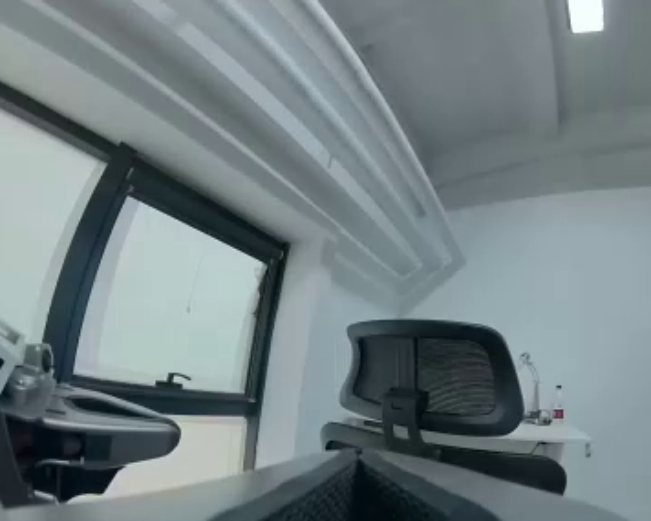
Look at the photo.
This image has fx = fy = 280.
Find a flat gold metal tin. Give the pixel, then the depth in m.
I can't tell, because I don't see any flat gold metal tin.
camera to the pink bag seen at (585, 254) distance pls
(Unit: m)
This image doesn't seem to have a pink bag in it.
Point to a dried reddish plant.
I can't see the dried reddish plant here.
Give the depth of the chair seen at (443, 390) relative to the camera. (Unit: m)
About 0.37m from the camera.
